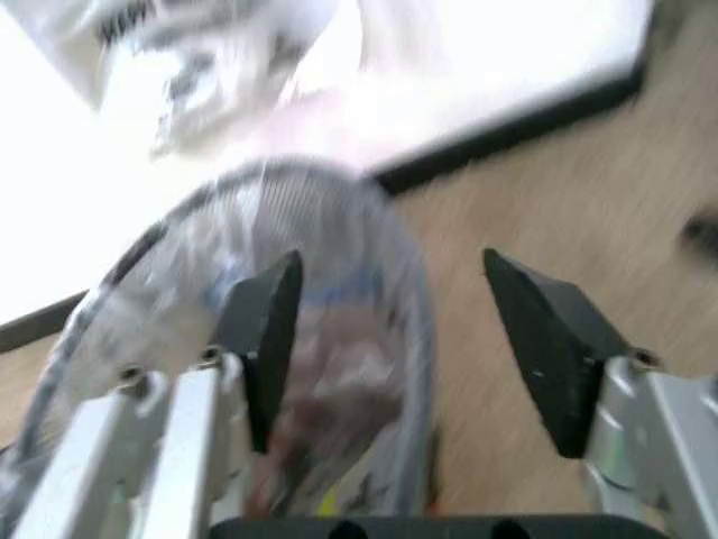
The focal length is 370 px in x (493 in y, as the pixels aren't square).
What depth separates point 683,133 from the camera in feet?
1.523

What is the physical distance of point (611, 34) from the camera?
0.450m

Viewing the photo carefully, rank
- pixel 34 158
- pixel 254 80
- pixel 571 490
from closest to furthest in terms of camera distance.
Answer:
pixel 571 490
pixel 254 80
pixel 34 158

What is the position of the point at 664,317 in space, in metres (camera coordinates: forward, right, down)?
(0.372, 0.318, 0.034)

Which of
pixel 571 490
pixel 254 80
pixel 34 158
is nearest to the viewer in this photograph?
pixel 571 490

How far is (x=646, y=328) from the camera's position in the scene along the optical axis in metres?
0.373

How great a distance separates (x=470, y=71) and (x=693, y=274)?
29.6 centimetres

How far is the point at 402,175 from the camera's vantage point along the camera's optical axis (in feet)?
1.779

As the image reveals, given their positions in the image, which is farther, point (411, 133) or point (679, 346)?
point (411, 133)

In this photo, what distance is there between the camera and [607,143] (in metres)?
0.495

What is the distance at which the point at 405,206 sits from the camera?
56.0 cm

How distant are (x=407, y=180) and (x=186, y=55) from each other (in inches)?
12.28

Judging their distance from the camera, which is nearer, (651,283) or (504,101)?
(651,283)

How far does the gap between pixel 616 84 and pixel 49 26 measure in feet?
2.190

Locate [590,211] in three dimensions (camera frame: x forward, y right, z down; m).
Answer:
(0.457, 0.296, -0.057)

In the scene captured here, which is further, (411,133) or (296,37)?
(411,133)

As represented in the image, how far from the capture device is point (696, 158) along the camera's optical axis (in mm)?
442

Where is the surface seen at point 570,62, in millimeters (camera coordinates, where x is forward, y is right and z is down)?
(466, 276, -203)

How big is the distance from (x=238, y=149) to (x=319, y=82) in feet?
0.537

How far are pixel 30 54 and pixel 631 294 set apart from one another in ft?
2.268

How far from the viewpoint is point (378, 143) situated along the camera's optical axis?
0.510m

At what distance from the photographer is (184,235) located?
24.8cm

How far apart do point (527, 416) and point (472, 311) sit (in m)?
0.110
